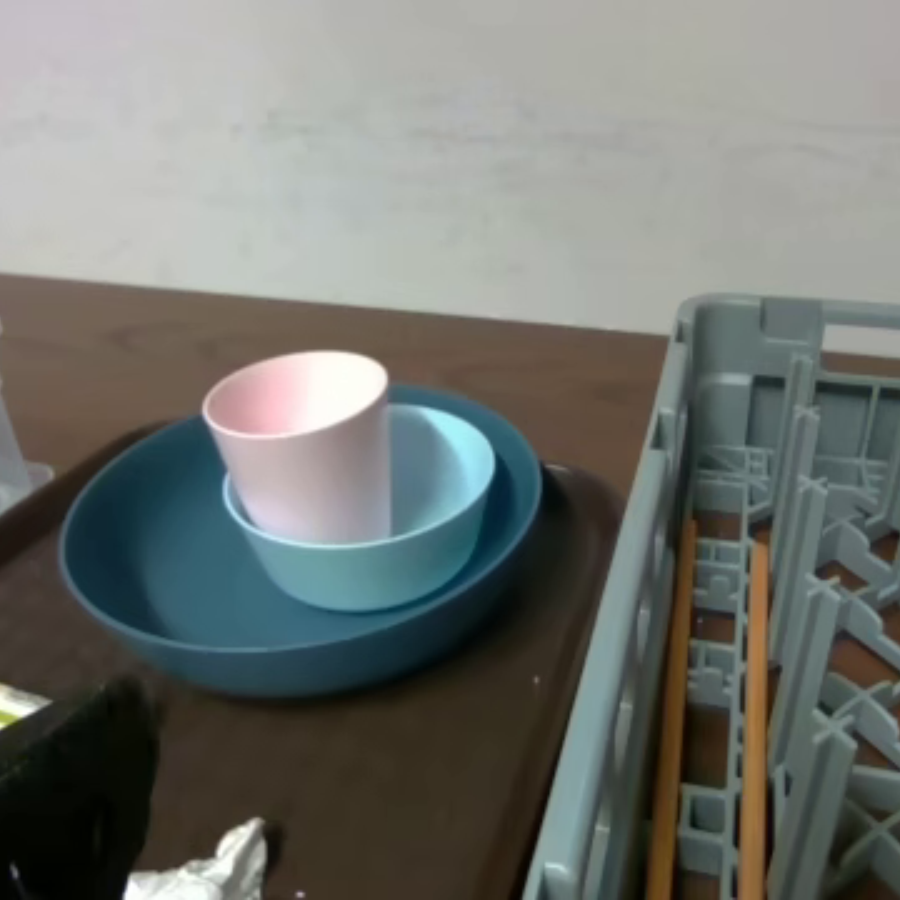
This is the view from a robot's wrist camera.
* **the cup at (293, 411) depth along approach from the jaw tips (inches):** 10.2
* **sideways alignment to the cup at (293, 411) (inches; use signs: + is right):** -4.3
